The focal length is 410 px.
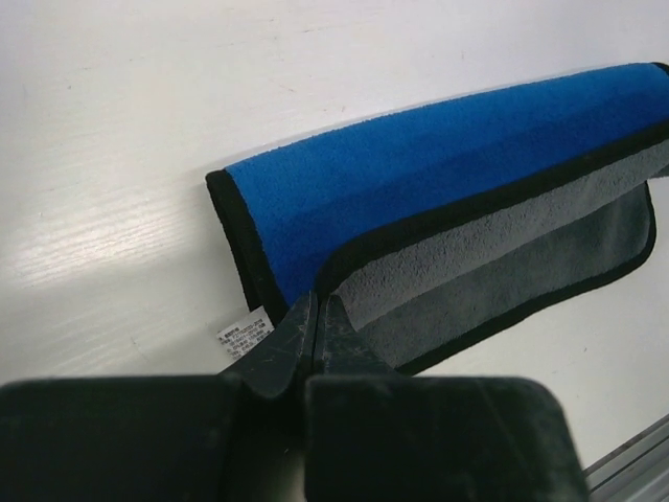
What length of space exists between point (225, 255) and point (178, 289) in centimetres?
2.7

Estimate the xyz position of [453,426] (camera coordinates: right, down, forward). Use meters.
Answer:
(0.009, 0.013, 0.031)

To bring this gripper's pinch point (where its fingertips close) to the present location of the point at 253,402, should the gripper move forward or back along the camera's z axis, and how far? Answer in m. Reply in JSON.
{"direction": "back", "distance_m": 0.108}

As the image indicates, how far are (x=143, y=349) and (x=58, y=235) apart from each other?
0.206 ft

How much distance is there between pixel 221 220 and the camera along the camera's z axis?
196 millimetres

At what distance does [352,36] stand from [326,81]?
0.100ft

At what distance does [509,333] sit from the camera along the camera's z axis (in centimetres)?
25.5

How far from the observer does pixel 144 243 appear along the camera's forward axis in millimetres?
189

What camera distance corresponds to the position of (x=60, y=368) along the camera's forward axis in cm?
17.8

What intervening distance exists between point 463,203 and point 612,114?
5.24 inches

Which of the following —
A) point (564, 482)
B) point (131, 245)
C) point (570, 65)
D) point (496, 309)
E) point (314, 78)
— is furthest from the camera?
point (570, 65)

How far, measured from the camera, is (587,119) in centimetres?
24.1

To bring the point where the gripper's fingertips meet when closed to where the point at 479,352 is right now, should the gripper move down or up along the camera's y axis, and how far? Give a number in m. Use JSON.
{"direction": "down", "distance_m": 0.042}

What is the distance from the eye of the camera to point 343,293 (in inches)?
6.48

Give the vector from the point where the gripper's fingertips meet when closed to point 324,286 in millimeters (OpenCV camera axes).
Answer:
(1, -5, 7)

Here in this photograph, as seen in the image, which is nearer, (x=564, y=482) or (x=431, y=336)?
(x=564, y=482)

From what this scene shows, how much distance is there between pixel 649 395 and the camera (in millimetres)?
296

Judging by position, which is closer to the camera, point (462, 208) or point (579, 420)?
point (462, 208)

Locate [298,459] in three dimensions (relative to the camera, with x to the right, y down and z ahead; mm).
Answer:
(-6, 31, 63)

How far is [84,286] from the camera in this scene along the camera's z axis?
0.593 feet

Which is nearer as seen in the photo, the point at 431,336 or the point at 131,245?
the point at 131,245

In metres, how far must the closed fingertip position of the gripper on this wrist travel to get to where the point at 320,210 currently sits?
0.056

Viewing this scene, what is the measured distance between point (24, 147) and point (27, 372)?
9.6cm

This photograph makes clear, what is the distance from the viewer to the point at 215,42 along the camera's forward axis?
0.652 ft

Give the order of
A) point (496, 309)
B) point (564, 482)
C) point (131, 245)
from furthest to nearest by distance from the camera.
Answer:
point (496, 309), point (131, 245), point (564, 482)

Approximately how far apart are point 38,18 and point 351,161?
0.150m

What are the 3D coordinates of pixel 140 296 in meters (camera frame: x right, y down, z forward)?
(-0.091, 0.018, 0.188)
